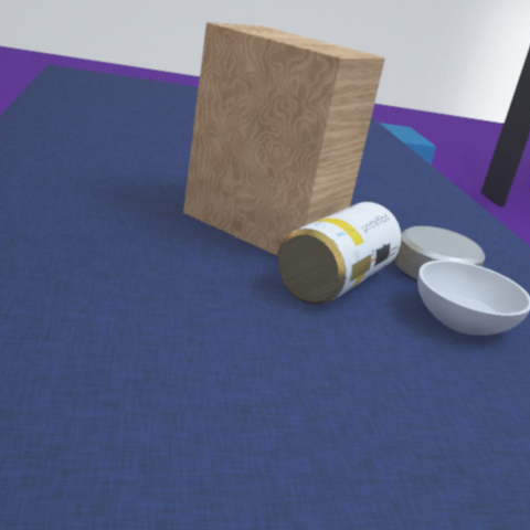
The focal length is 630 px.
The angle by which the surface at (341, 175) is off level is 90°.
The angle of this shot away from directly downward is 65°.
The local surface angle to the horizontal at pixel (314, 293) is 90°.
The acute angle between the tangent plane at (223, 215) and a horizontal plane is 90°.
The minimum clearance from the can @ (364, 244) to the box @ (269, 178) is 0.8 centimeters.
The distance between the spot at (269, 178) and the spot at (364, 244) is 11.8 centimeters.
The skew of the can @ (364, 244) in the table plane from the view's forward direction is 31°.
